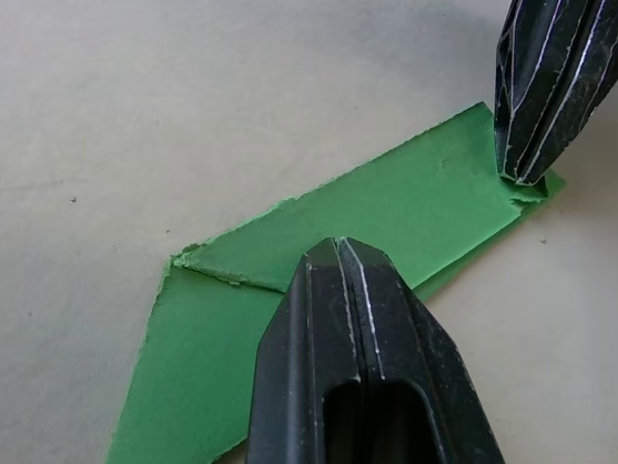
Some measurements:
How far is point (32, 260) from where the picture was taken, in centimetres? ~9.1 centimetres
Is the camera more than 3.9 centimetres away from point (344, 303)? yes
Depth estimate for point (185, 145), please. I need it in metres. ~0.110 metres
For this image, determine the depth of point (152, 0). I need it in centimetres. ~13.6 centimetres
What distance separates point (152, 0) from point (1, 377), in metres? ~0.115 metres
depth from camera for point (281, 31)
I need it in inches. ~5.4 inches
